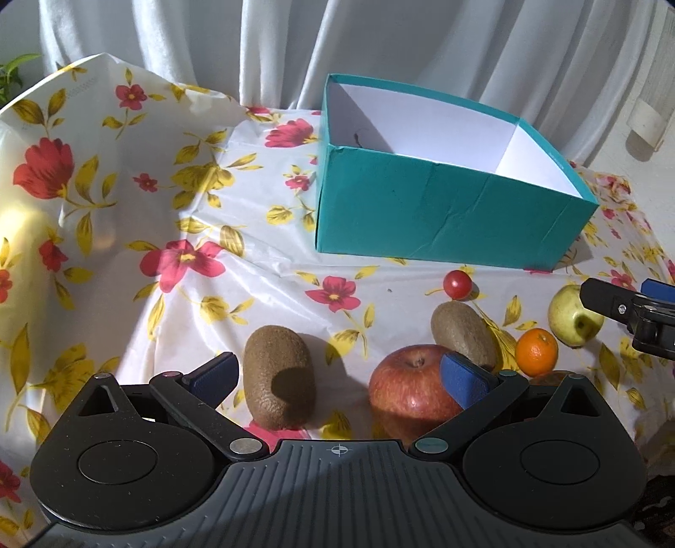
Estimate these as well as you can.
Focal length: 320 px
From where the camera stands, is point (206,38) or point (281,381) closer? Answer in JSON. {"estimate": "point (281,381)"}
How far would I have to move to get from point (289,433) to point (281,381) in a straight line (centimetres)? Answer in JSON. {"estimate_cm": 4.2}
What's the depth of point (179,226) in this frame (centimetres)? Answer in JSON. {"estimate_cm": 28.6}
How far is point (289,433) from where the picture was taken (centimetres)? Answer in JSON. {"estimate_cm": 18.6}
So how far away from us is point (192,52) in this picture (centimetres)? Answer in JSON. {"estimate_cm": 37.4}
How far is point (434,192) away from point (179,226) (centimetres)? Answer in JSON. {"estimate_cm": 24.0}
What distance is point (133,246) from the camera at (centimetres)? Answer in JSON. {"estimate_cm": 26.4}
